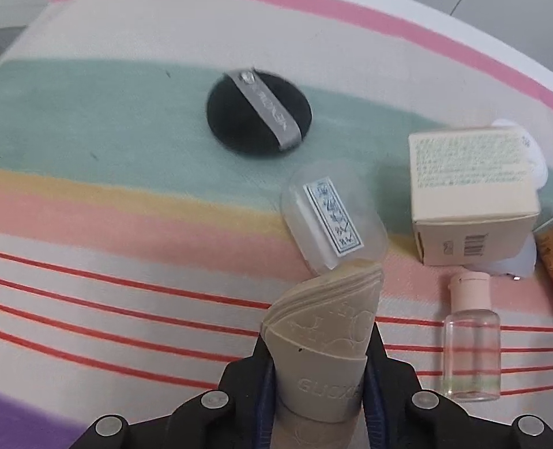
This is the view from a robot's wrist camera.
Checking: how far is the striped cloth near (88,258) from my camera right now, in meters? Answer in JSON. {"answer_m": 0.141}
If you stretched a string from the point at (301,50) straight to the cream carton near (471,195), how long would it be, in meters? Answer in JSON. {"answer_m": 0.148}
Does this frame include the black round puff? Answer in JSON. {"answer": true}
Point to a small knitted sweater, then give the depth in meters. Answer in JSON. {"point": null, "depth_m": null}
